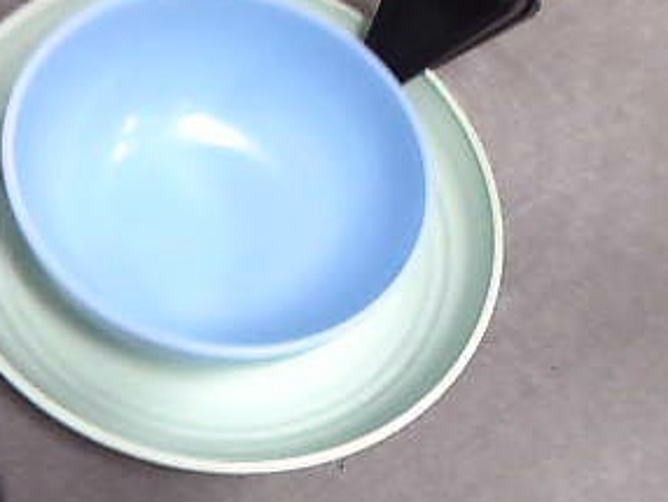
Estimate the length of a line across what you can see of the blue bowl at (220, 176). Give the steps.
Actual size ≈ 14.8 cm
Edges: (24, 75), (402, 264)
Apparent size = sqrt((402 - 24)^2 + (264 - 75)^2) = 423 px
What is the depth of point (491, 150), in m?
0.49
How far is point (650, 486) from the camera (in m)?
0.41
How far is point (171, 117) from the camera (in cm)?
41.5
